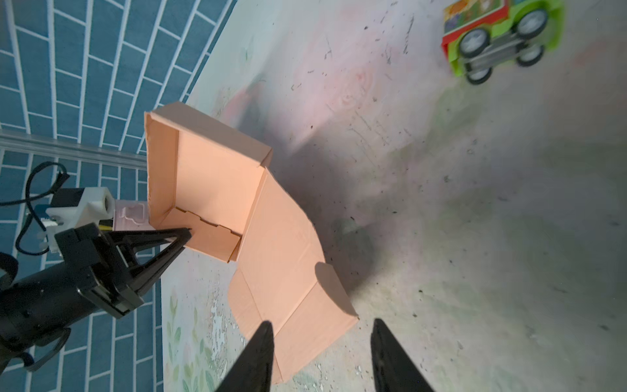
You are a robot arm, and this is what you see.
from the fingertips, is the small green toy car under 400 millimeters away
Return a boolean.
Answer: true
Which way to the paper box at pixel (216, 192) from the tool tip, left or right?
Answer: Looks like left.
distance camera the paper box
Answer: The camera is 278 millimeters from the paper box.
